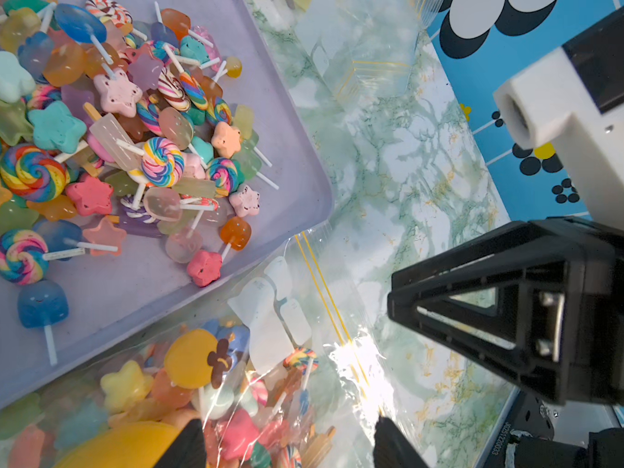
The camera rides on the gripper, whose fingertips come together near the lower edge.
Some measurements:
Prompt: What's the lateral misalignment of the lilac plastic tray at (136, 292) relative to the jaws? A rough figure will do.
Response: 9 cm to the left.

Prompt: How far in the gripper's pointing direction does the lilac plastic tray lie beyond the fingertips? A rough figure will do.
Response: 10 cm.

